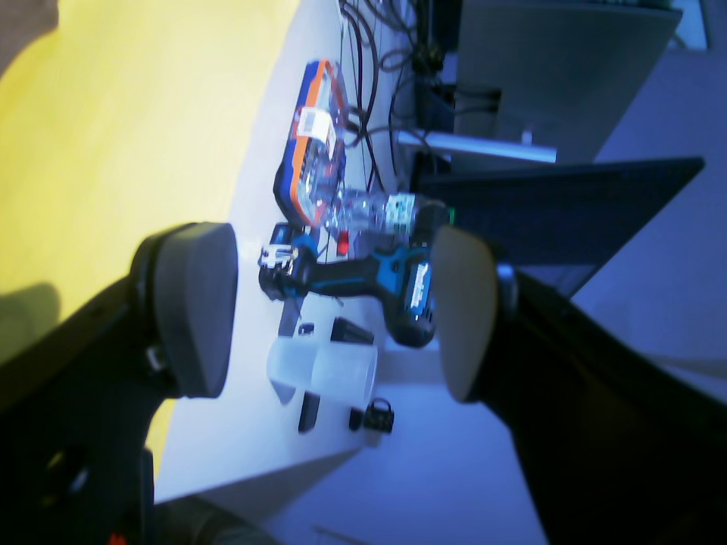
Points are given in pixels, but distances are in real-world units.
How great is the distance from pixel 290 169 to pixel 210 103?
16.1cm

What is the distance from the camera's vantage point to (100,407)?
68 millimetres

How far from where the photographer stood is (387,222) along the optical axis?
751mm

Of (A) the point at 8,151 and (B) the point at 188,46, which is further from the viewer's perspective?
(B) the point at 188,46

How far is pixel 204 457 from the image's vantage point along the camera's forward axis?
450 millimetres

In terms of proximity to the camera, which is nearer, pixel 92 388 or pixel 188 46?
pixel 92 388

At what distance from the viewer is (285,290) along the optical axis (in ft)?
1.726

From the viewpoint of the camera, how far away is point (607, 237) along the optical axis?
108.3 cm

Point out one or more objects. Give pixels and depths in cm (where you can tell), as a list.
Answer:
- blue drill [373, 280]: 52.3 cm
- white tabletop [207, 453]: 45.2 cm
- clear bottle [366, 213]
- orange-blue case [314, 144]: 51.7 cm

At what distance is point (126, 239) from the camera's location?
277 millimetres

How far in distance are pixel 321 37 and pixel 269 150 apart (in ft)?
0.639

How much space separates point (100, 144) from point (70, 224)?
0.053 m

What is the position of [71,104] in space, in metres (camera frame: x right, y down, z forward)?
(-0.164, -0.094, 0.219)

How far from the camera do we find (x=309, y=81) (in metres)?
0.512

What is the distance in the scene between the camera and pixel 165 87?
0.285 metres

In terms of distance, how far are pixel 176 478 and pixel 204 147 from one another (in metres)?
0.323

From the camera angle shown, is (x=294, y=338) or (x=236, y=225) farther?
(x=294, y=338)

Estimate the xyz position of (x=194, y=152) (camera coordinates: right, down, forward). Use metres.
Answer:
(-0.139, -0.098, 0.330)
